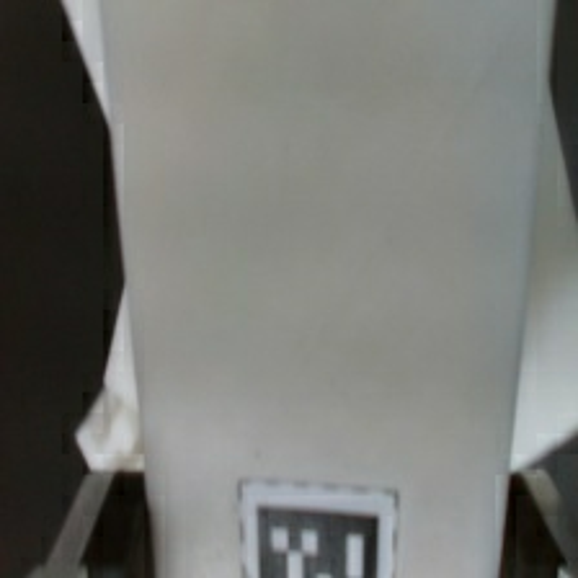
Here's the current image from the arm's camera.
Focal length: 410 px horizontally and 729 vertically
The spot at pixel (385, 212) sits 6 cm from the camera.
The segment joining the spot at pixel (225, 452) and the spot at pixel (202, 119) has a length of 3 cm.
The direct distance between the spot at pixel (298, 140) and the spot at pixel (411, 220) works out to 2 cm.
The estimated depth of the spot at pixel (225, 452) from the camera is 7 cm.
In this image, the depth of the spot at pixel (298, 140) is roughly 6 cm.
